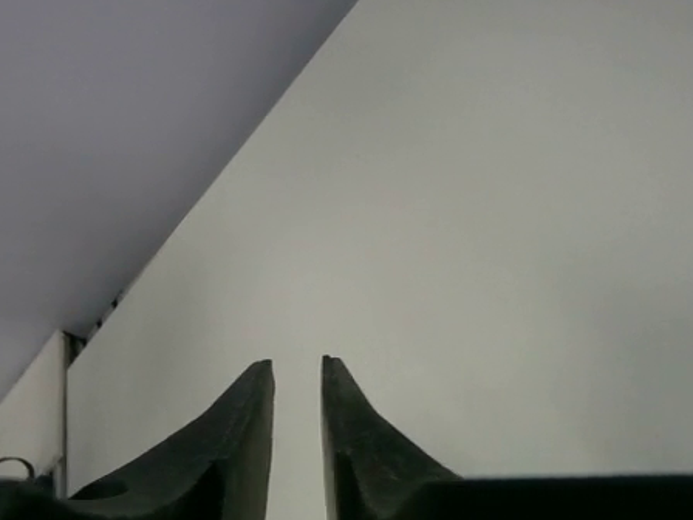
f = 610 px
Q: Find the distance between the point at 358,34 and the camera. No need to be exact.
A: 48 cm
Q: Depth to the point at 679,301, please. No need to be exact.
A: 21 cm
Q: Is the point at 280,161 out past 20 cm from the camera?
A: Yes
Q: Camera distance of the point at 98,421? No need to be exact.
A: 49 cm
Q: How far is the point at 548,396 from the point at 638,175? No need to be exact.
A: 10 cm
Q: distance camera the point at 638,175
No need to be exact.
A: 25 cm
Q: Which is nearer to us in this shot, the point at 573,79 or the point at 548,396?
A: The point at 548,396
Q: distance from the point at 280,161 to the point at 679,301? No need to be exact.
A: 32 cm
